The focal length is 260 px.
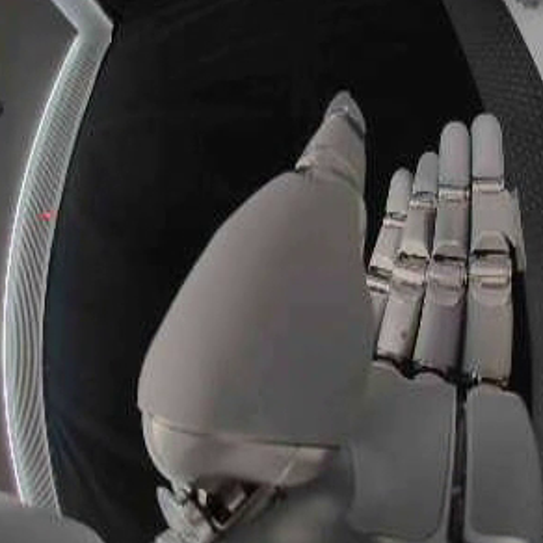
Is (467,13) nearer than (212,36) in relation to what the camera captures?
Yes

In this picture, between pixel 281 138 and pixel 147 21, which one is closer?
pixel 281 138

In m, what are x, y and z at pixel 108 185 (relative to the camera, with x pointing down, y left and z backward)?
(-0.269, 0.737, -1.013)

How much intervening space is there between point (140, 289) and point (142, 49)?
111.1cm

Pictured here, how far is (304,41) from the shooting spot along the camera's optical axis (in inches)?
29.89

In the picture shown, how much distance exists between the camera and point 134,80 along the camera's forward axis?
3.628 feet

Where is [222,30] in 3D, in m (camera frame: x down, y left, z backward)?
(-0.829, 0.259, -0.926)

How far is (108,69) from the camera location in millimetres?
1269

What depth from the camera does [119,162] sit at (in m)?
1.010

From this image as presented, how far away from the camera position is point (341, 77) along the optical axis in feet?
2.259

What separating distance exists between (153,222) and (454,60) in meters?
1.103

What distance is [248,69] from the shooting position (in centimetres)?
82.7

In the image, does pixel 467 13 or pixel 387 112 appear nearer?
pixel 467 13

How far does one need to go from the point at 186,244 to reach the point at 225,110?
0.393 meters

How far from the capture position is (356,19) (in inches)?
27.44

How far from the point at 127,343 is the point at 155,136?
636 mm

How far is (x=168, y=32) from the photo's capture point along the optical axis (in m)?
1.085

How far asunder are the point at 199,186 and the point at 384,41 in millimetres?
734

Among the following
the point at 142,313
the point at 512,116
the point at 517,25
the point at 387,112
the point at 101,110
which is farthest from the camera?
the point at 101,110

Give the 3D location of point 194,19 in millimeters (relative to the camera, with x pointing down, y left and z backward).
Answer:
(-984, 447, -1024)

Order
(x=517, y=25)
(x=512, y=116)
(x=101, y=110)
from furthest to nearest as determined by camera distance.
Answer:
(x=101, y=110)
(x=512, y=116)
(x=517, y=25)

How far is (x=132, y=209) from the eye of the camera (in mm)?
923

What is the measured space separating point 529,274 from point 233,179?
0.749 meters
